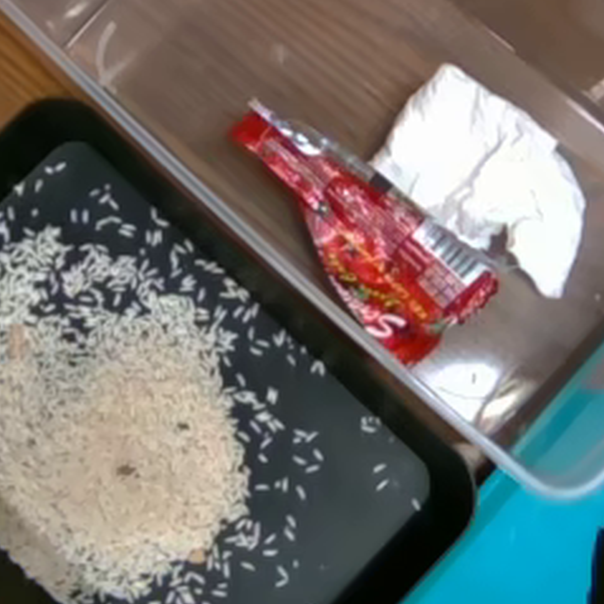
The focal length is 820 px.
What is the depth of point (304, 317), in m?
0.394
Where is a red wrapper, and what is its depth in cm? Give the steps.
Pixel: (413, 279)
Edges: (248, 116), (453, 322)
Apparent size = sqrt((453 - 248)^2 + (322 - 116)^2) = 291 px
Actual size: about 12.9 cm
Distance = focal length * actual size / apparent size = 820 * 12.9 / 291 = 36.4 cm
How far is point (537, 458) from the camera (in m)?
0.334
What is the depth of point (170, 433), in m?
0.393
